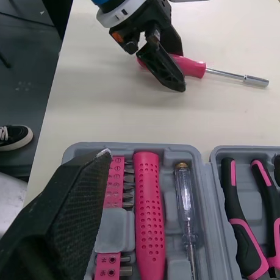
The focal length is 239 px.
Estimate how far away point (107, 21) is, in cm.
22.5
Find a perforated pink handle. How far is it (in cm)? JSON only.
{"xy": [147, 213], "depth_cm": 18.2}
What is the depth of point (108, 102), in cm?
25.5
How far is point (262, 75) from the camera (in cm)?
32.6
